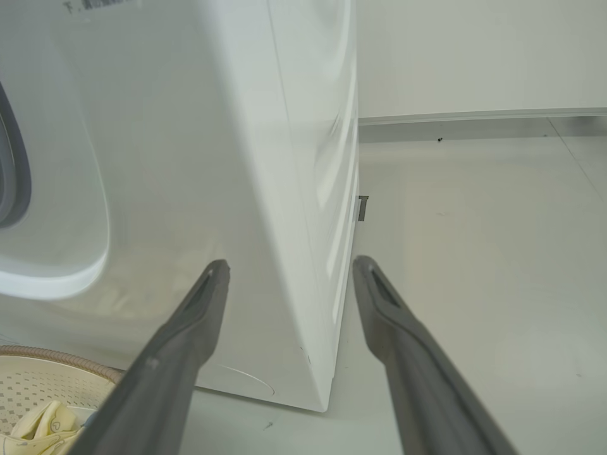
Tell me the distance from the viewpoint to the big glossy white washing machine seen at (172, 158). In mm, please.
~127 mm
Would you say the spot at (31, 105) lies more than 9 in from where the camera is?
No
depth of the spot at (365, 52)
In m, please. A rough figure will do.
~0.63 m
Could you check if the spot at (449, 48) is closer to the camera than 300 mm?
No
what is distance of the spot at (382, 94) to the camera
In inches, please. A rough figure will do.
~27 in
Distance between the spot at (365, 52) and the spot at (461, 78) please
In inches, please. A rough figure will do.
~8 in
